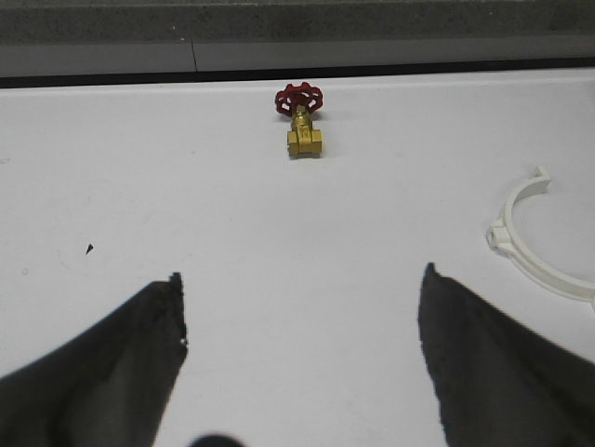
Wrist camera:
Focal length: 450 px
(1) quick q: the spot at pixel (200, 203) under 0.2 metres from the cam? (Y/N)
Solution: N
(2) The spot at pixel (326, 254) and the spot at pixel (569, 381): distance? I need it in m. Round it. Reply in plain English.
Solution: The distance is about 0.33 metres.
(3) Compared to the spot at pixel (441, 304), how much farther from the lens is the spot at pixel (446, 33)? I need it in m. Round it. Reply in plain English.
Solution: Roughly 0.42 metres farther from the camera.
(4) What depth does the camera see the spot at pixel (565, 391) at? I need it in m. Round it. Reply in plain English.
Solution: Roughly 0.07 metres from the viewpoint.
